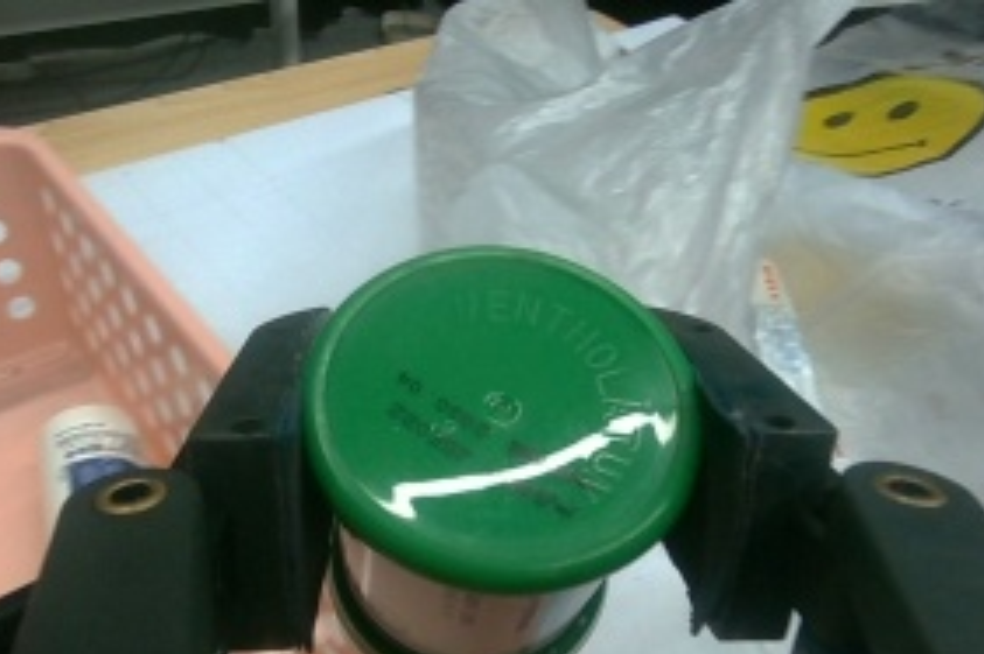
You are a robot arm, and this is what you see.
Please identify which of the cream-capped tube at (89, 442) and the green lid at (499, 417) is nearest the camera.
The green lid.
